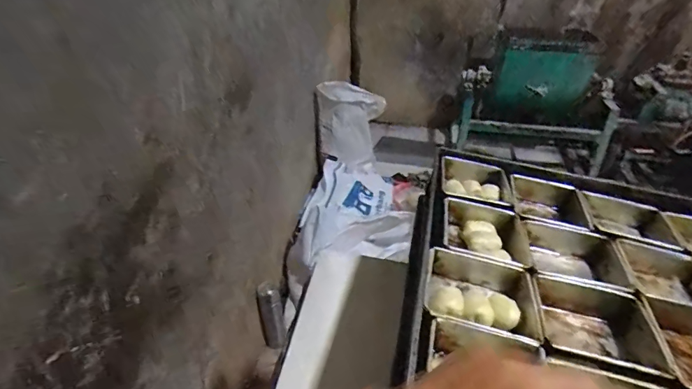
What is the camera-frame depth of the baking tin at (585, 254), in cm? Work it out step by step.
Edge pixels: (524, 221), (632, 288)
Actual span across the line of sight ≈ 15.8 cm
Span in pixels = √((632 - 524)² + (288 - 221)²) = 127 px
Focal length ≈ 390 px
Depth = focal length · actual span / span in pixels = 390 · 15.8 / 127 = 48.5 cm
